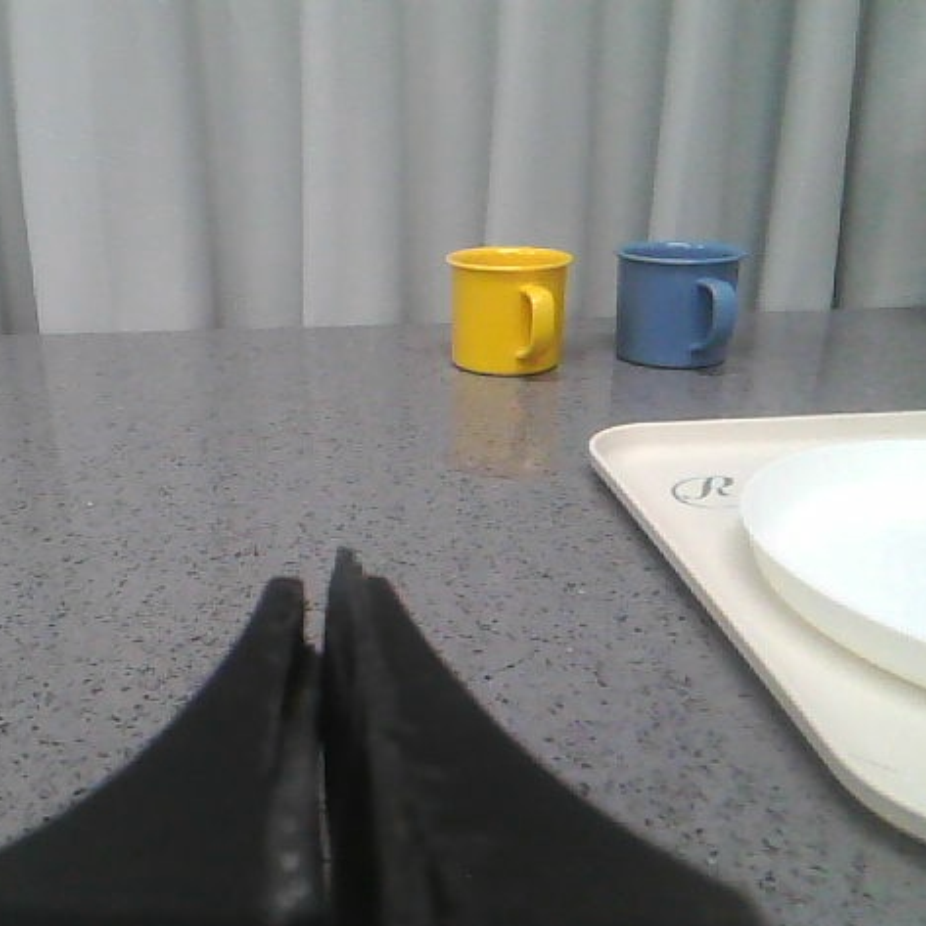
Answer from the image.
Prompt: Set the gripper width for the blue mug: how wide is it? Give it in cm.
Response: I'd say 7.2 centimetres.

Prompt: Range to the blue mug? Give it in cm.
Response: The depth is 56.1 centimetres.

